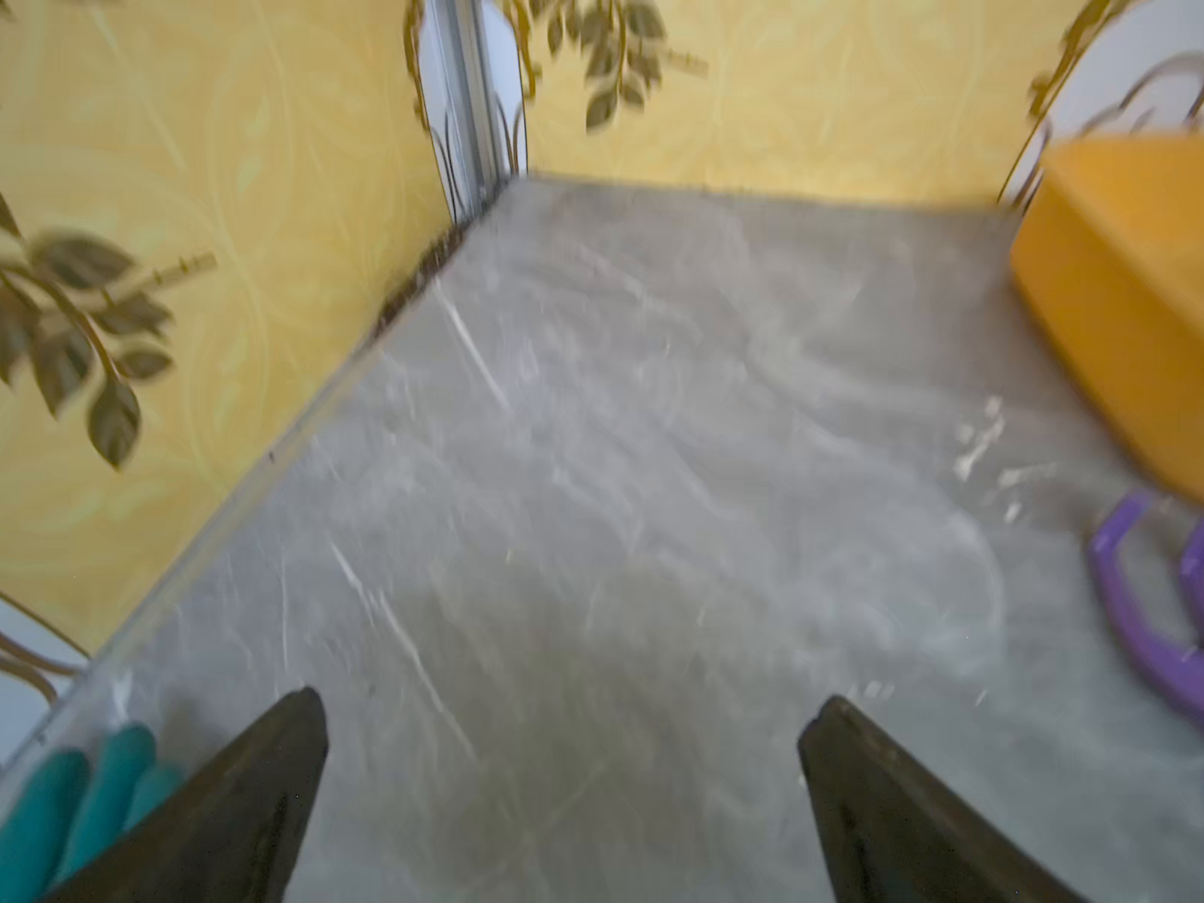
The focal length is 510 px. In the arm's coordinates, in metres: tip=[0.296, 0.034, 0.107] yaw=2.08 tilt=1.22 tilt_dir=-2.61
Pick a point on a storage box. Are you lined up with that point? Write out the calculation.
Storage box: at (1142, 312)
Spot straight below the gripper: (576, 819)
Error right in the image: about 0.265 m
Error up in the image: about 0.166 m
Image right, in the arm's axes = (cos(yaw), sin(yaw)) = (cos(2.08), sin(2.08)) = (-0.487, 0.873)
Image up, in the arm's axes = (-sin(yaw), cos(yaw)) = (-0.873, -0.487)
Move = error right * image right + error up * image up = 0.265 * (-0.487, 0.873) + 0.166 * (-0.873, -0.487) = (-0.274, 0.151) m
Goal = tip + move = (0.296, 0.034) + (-0.274, 0.151) = (0.022, 0.185) m
Distance to move = sqrt((-0.274)^2 + 0.151^2) = 0.313 m
Lined up (within 0.02 m)? 0.313 >= 0.02, so no
